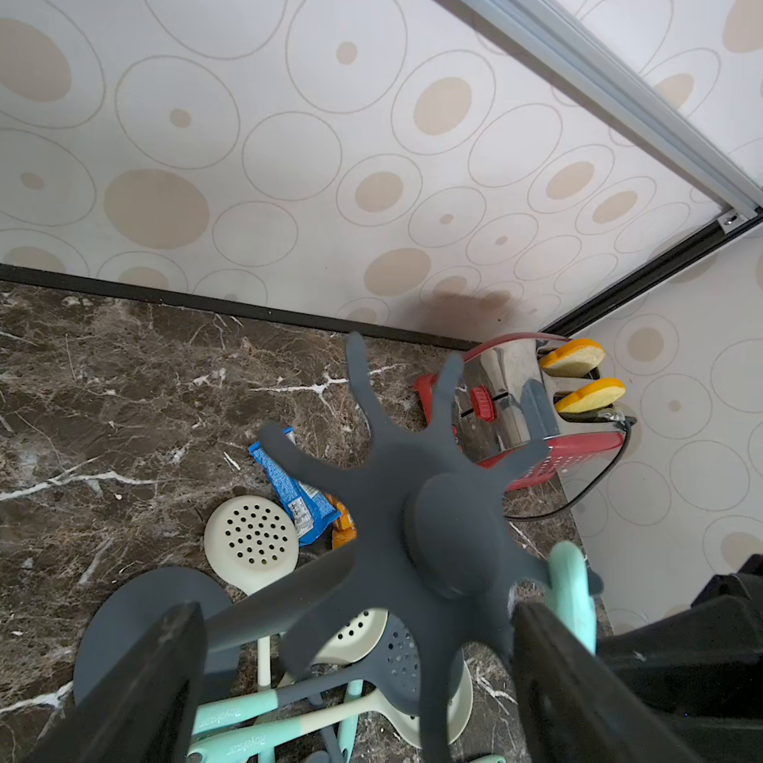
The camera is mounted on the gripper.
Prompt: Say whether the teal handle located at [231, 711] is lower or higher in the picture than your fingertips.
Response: lower

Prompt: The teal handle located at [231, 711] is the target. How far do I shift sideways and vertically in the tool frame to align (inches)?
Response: 4.3 to the left, 12.6 down

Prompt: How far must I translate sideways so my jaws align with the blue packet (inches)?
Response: 2.0 to the left

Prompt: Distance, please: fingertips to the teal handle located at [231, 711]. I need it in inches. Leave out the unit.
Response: 14.5

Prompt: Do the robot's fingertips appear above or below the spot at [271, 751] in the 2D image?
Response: above

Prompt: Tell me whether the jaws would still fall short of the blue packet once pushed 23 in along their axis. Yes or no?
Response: no

